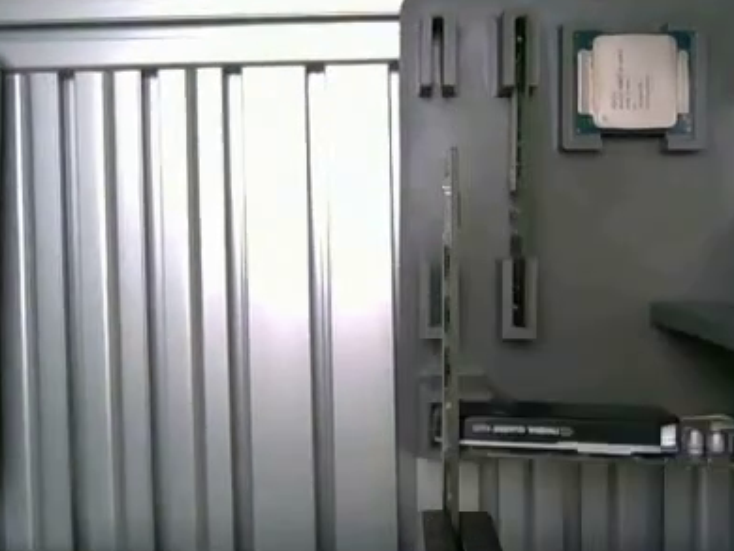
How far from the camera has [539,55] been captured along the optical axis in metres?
0.321

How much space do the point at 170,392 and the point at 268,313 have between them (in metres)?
0.061

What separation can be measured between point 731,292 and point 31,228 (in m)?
0.334

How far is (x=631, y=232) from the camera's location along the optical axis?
1.111 ft

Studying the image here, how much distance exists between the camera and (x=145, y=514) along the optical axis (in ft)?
1.185

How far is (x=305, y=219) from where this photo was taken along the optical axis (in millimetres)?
355

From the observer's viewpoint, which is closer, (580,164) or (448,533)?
(448,533)

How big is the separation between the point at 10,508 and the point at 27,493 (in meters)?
0.011

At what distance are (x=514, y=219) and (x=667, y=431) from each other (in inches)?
4.62

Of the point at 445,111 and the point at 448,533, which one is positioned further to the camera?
the point at 445,111

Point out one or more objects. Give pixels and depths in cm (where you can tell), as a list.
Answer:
- grey holder (623,251): 33.9 cm
- slatted desk (211,286): 35.8 cm
- expansion card (567,435): 27.0 cm
- ram (448,343)

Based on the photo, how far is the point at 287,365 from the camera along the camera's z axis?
1.173 feet

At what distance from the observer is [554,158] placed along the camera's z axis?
0.339m

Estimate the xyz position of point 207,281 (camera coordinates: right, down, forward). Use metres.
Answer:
(-0.076, 0.003, 0.358)

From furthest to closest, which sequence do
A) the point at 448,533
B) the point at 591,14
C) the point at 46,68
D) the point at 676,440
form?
the point at 46,68
the point at 591,14
the point at 676,440
the point at 448,533

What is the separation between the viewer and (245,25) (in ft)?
1.157

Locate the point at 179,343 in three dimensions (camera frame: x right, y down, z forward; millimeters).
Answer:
(-89, 32, 360)

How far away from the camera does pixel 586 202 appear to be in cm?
33.9
